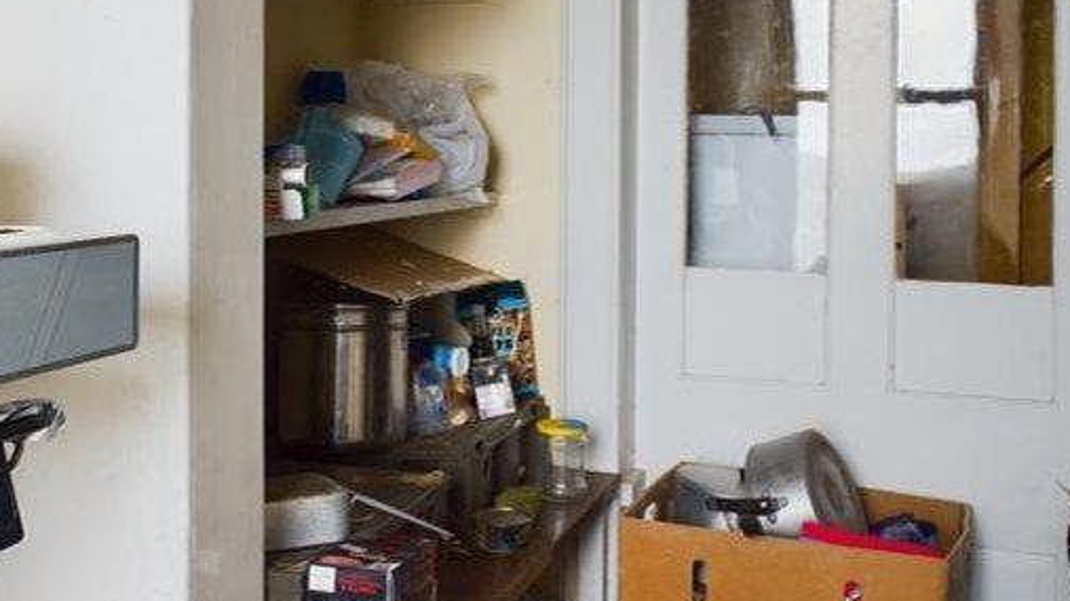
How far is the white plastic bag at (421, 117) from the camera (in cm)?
227.0
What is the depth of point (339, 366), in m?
1.961
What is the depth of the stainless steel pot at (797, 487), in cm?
224.2
